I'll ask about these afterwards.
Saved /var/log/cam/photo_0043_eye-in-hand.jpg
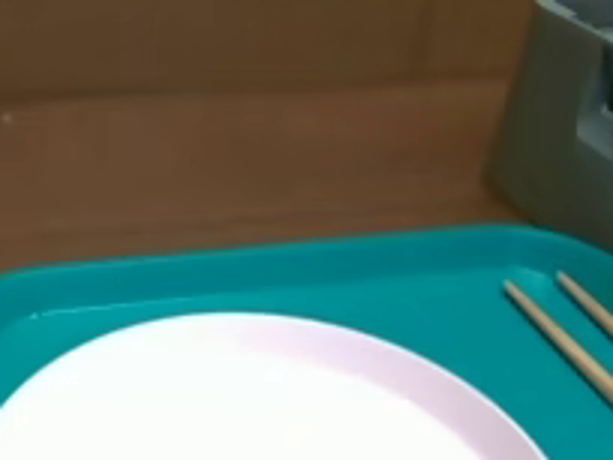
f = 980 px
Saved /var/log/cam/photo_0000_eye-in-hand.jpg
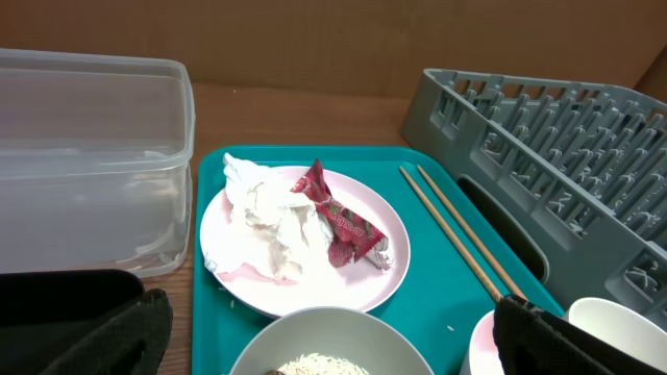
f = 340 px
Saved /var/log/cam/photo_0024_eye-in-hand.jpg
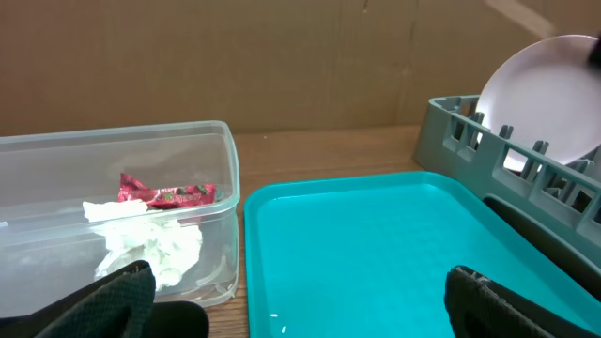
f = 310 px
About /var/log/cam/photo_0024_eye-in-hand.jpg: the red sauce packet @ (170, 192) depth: 34.9 centimeters
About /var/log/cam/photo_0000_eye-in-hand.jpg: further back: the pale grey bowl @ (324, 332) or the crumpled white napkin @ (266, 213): The crumpled white napkin
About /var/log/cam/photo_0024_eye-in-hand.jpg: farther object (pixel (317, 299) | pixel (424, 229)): Pixel (424, 229)
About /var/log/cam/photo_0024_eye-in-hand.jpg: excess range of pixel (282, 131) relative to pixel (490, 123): 14.0 centimeters
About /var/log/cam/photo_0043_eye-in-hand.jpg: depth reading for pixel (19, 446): 30.7 centimeters
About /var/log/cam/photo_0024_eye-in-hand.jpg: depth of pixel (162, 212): 21.6 centimeters
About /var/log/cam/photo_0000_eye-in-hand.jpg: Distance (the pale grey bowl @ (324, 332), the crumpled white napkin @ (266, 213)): 11.9 centimeters
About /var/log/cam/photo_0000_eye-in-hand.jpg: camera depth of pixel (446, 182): 42.7 centimeters
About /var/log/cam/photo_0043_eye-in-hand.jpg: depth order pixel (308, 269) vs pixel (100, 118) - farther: Pixel (100, 118)
